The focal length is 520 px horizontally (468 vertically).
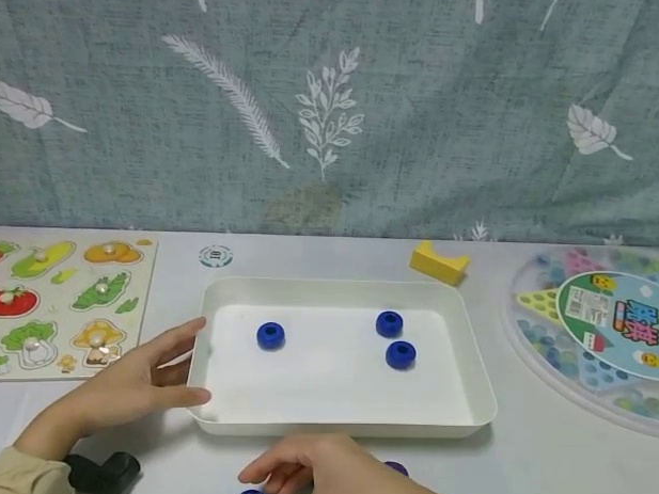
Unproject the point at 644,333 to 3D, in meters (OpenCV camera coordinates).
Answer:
(0.333, 0.103, 0.560)

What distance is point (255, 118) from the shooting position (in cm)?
58.3

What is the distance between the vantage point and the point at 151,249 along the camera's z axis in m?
0.615

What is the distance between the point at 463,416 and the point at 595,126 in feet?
1.291

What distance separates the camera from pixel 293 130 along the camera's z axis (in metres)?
0.593

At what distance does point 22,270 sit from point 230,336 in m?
0.255

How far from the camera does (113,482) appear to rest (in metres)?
0.368

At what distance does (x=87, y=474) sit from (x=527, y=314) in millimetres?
461

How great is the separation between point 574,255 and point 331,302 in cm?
32.0

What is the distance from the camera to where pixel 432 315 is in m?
0.563

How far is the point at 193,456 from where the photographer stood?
416 mm

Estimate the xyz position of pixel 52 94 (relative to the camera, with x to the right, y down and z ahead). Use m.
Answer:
(-0.290, -0.176, 0.548)

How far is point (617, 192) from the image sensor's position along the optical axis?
0.668 metres

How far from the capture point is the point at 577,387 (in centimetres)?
50.4

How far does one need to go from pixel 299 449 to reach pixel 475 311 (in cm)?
29.9

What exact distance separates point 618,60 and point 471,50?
0.511ft

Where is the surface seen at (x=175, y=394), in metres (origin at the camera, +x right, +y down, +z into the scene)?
(-0.122, 0.131, 0.395)

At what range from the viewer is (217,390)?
474mm
